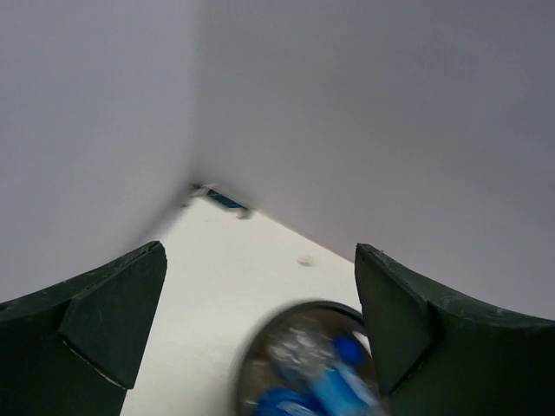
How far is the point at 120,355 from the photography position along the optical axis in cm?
10.6

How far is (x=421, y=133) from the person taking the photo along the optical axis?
1.442ft

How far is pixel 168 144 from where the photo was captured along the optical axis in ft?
1.887

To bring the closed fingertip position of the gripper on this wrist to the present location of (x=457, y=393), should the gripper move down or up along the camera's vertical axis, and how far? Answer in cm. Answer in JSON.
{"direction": "down", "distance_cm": 2.1}

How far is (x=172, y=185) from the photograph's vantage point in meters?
0.675

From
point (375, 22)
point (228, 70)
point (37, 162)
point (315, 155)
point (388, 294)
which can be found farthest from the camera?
point (315, 155)

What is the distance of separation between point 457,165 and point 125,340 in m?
0.461

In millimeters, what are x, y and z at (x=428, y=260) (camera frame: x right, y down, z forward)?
(280, 87, 602)

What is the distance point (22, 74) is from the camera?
0.914ft

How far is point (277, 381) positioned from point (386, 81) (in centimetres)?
36.3

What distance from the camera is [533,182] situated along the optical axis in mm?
418

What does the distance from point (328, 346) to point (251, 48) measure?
1.286ft

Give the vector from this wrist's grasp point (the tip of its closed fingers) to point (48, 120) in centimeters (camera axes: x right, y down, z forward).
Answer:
(-21.0, -10.4, 17.7)

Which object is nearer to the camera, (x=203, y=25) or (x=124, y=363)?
(x=124, y=363)

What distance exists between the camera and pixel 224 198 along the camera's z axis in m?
0.730

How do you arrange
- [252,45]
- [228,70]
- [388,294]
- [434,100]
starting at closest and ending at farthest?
[388,294]
[434,100]
[252,45]
[228,70]

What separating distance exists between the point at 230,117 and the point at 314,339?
0.379m

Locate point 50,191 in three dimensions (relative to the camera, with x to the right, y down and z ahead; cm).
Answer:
(-24.5, -2.2, 37.5)

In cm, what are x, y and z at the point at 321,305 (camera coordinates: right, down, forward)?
(5.8, 10.9, 39.4)

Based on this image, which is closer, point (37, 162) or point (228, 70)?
point (37, 162)

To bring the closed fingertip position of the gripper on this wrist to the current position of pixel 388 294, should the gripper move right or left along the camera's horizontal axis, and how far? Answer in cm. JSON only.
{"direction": "right", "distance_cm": 4.2}

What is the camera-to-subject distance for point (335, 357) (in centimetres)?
36.5

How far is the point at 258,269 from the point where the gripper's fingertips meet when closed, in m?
0.519

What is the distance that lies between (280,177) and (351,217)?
14.7 cm

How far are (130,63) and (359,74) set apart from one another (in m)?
0.274

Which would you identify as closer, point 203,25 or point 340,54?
point 340,54

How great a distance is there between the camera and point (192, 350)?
561 millimetres
